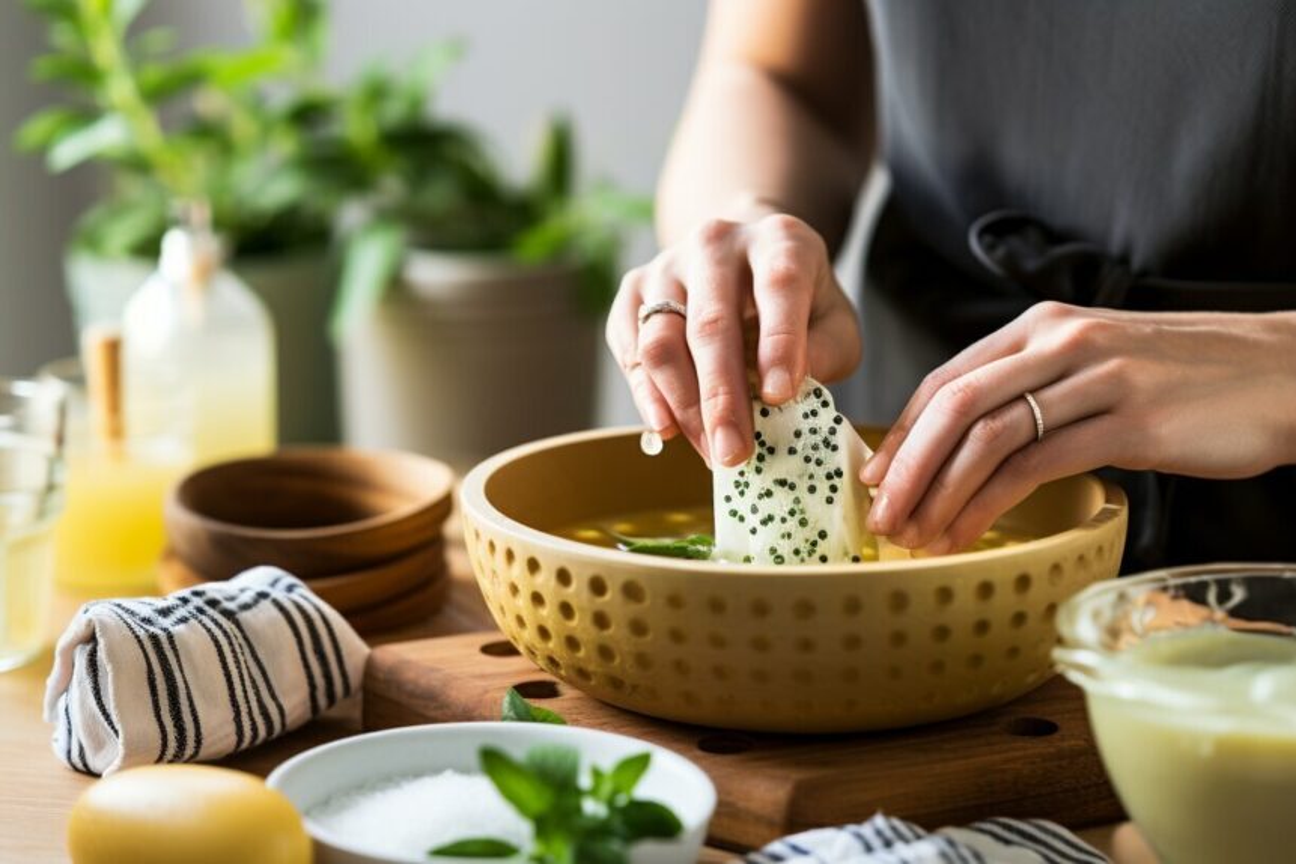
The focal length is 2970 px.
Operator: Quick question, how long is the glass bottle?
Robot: ~5.6 inches
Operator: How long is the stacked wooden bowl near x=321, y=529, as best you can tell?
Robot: ~5.0 inches
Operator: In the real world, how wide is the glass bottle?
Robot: ~3.3 inches
